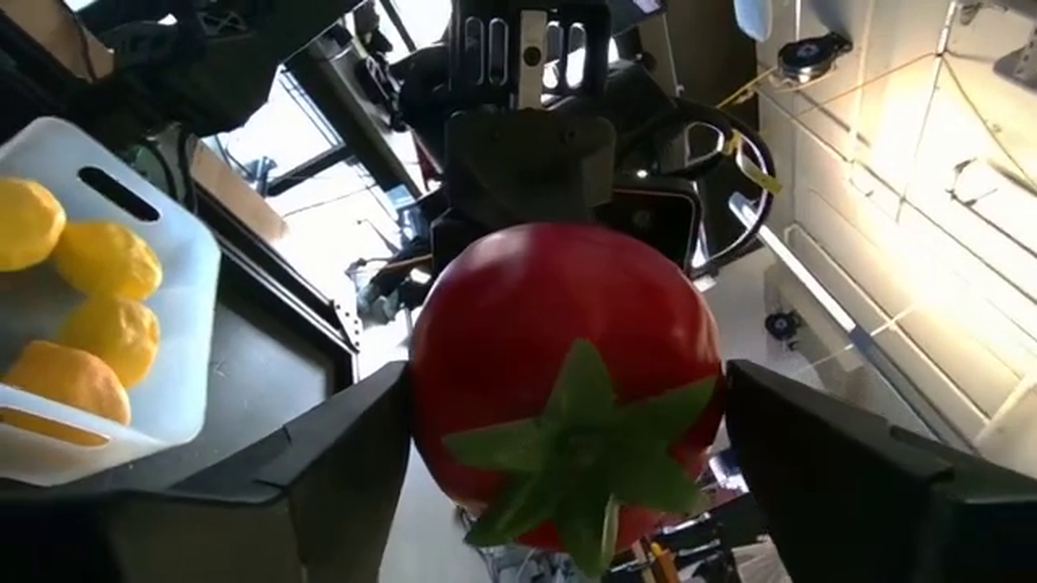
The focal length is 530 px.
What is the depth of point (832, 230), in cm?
470.3
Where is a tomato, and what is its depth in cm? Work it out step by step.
Location: (553, 284)
Endpoints: (413, 381), (717, 334)
Size in pixels = √((717 - 413)² + (381 - 334)²) = 308 px
Real size ≈ 5.7 cm
Distance = focal length × real size / size in pixels = 530 × 5.7 / 308 = 9.8 cm
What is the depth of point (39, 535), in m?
0.033
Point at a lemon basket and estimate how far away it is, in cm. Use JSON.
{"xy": [52, 156], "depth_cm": 34.2}
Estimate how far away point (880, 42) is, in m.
3.371
